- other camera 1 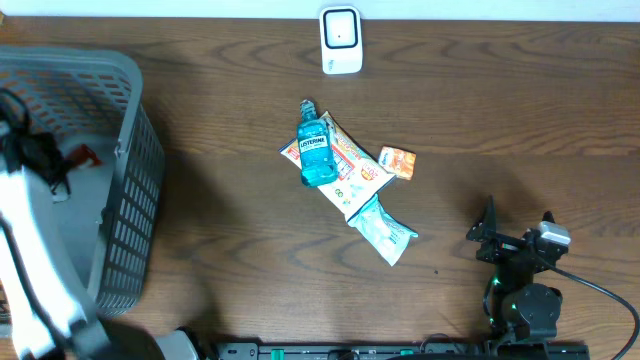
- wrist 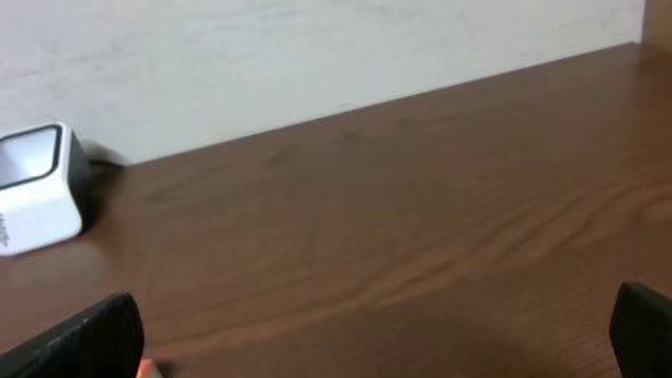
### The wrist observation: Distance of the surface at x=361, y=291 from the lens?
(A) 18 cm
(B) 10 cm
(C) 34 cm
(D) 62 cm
C

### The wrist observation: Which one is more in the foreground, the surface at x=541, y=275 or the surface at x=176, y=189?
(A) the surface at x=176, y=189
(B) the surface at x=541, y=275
B

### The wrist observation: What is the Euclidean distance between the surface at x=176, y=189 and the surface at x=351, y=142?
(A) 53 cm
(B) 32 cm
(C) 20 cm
C

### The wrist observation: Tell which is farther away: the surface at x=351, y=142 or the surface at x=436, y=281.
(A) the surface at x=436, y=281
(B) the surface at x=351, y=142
B

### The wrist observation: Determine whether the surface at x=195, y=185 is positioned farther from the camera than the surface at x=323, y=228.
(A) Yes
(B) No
A

